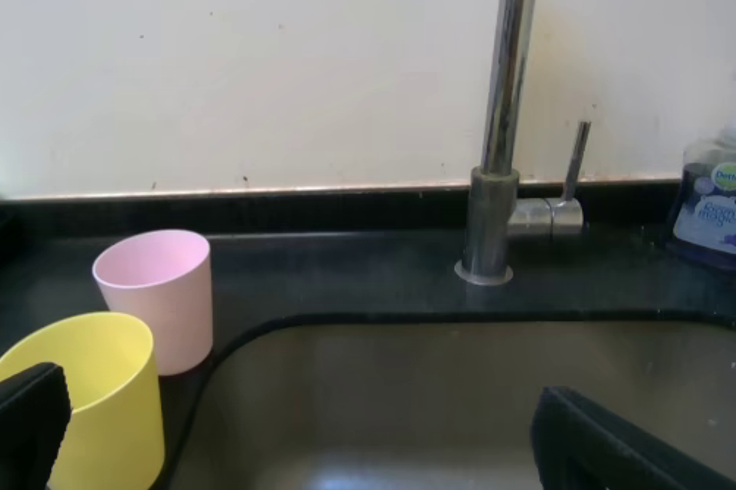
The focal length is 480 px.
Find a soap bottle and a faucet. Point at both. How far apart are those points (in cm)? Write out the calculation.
Soap bottle: at (717, 233), depth ≈ 39.9 cm
Faucet: at (505, 217), depth ≈ 38.2 cm
Gap across the image ≈ 18.7 cm
Depth gap = 39.9 - 38.2 = 1.7 cm
Distance = √(gap across the image² + depth gap²) = √(18.7² + 1.7²) = 18.8 cm
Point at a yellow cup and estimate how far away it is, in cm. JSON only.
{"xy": [98, 344], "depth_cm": 27.0}
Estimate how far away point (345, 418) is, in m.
0.31
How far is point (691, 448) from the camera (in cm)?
27.7
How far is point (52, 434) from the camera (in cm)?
9.1
